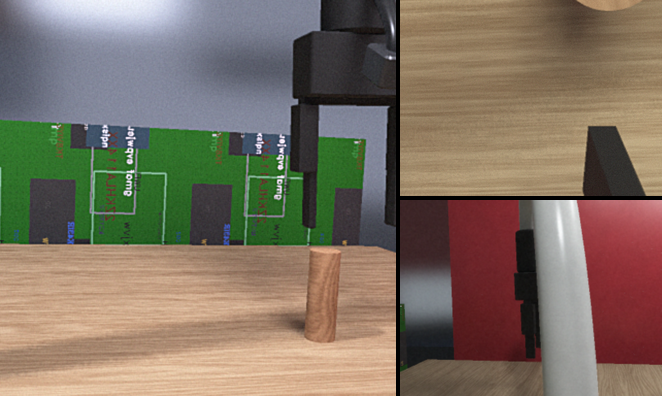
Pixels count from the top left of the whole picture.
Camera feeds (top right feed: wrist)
- Find the distance between the surface at 646,110 and the camera. No need to be exact.
- 23 cm from the camera.
- Compute the depth of the surface at 655,66 in camera coordinates. No need to be exact.
- Maybe 22 cm.
- From this vantage point, how far off is the surface at 515,194? No need to be exact.
- Looks like 25 cm.
- Which lies at a shorter distance from the camera: the surface at 655,157 or the surface at 585,3?
- The surface at 585,3 is the nearer one.
- Using depth, how far is the surface at 429,6 from the surface at 655,157? No need to be exact.
- About 11 cm apart.
